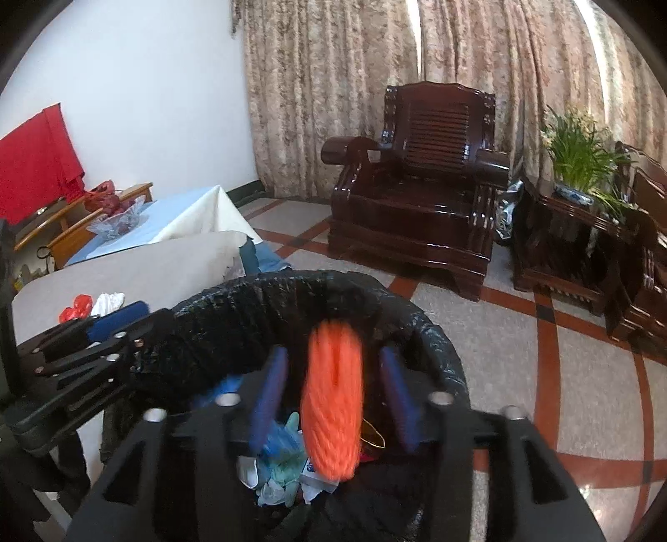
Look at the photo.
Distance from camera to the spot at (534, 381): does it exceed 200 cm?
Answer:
Nope
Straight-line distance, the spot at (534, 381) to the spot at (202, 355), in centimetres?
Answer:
96.4 cm
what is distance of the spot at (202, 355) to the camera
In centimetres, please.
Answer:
28.8 cm
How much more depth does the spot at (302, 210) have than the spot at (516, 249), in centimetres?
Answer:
91.5 cm
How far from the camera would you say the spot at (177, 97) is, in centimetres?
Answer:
143.1 cm
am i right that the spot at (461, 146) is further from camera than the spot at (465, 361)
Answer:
Yep
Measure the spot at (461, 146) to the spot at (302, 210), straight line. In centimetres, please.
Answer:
133.6 cm
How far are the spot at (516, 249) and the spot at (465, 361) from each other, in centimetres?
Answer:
81.1 cm
